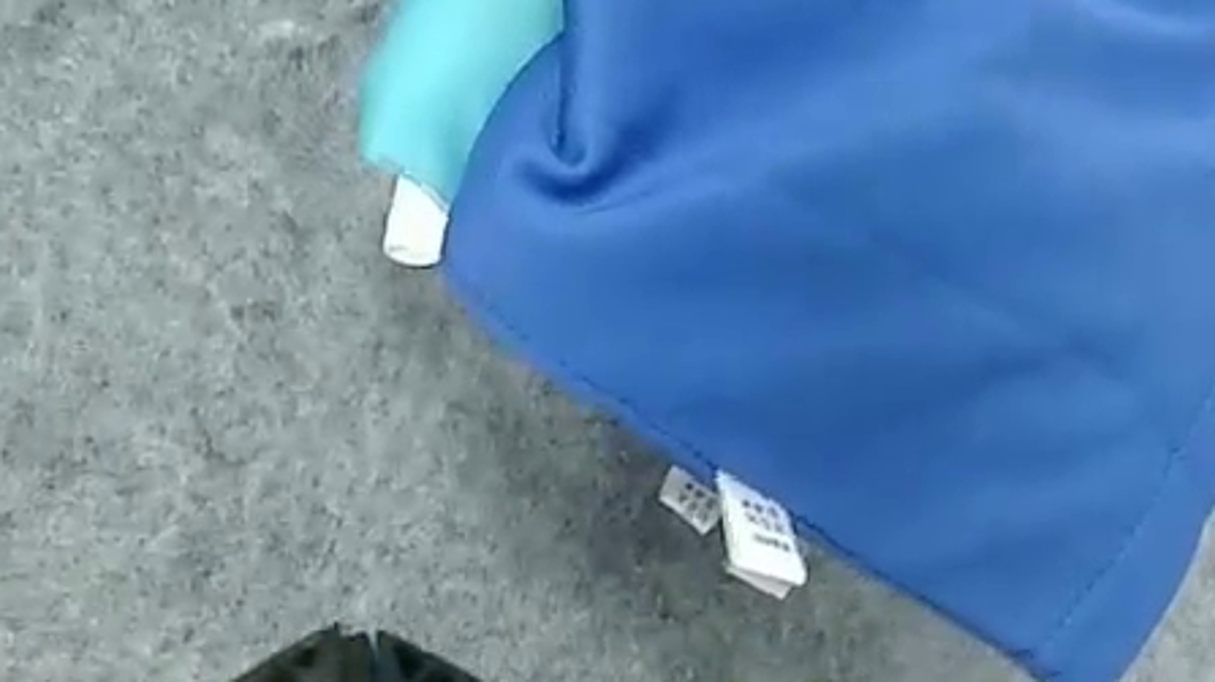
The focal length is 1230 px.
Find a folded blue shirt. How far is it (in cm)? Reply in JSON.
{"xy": [898, 196], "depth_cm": 20.1}
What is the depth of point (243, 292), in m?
0.23
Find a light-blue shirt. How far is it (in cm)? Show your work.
Position in the image: (482, 20)
Edges: (387, 25), (509, 84)
Size in the image = √((509 − 387)² + (84 − 25)²) = 136 px
Physical size ≈ 2.4 cm
Distance from the camera = focal length × physical size ÷ size in the image = 1230 × 2.4 ÷ 136 = 21.7 cm
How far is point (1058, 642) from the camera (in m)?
0.22
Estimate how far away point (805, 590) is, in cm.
28.6
